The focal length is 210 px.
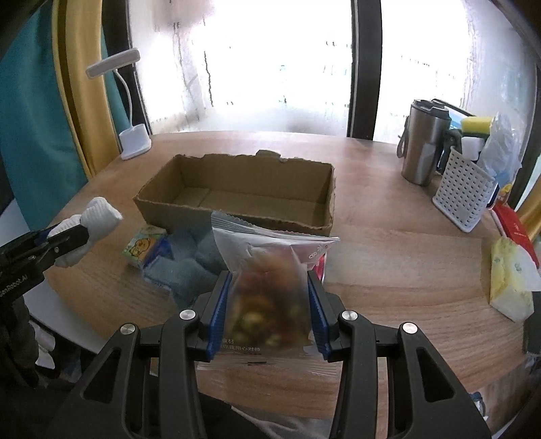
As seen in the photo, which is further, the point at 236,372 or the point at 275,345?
the point at 236,372

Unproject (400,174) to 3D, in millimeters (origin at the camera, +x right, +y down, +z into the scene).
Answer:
(282, -100, 374)

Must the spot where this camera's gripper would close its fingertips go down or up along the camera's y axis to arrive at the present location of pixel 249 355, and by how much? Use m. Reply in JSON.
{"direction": "down", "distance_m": 0.031}

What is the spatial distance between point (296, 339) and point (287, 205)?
9.38 inches

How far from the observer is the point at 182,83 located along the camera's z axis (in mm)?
549

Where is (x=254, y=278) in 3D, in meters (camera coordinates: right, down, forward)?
(-0.007, 0.029, 0.104)

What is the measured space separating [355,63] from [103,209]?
2.026ft

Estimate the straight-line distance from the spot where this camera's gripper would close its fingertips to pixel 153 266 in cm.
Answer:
11.9

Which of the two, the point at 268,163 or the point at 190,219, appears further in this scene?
the point at 268,163

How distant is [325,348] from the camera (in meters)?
0.066

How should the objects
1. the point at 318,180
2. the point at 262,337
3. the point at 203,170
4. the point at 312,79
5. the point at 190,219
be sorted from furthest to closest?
the point at 312,79 → the point at 203,170 → the point at 318,180 → the point at 190,219 → the point at 262,337

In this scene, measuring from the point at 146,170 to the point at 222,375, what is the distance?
0.478 m

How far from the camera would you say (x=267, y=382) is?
0.493 ft

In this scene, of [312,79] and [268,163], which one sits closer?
[268,163]

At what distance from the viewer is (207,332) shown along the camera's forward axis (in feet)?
0.234

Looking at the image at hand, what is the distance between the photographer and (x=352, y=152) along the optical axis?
17.79 inches

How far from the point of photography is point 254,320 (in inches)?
3.66

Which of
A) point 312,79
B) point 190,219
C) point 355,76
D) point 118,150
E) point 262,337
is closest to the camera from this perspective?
point 262,337

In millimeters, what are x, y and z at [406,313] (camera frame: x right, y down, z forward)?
(155, 104, 180)

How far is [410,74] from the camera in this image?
357 millimetres

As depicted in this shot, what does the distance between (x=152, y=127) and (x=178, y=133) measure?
8.11 inches

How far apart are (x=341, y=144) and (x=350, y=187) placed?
0.196m

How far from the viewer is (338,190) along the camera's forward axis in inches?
13.53

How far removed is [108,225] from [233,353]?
162 millimetres

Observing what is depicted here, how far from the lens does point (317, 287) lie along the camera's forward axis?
0.323ft

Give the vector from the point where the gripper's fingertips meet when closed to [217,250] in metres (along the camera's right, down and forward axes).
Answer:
(-0.046, -0.010, 0.053)

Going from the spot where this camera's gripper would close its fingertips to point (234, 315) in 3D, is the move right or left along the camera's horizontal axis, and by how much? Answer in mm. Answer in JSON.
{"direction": "left", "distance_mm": 17}
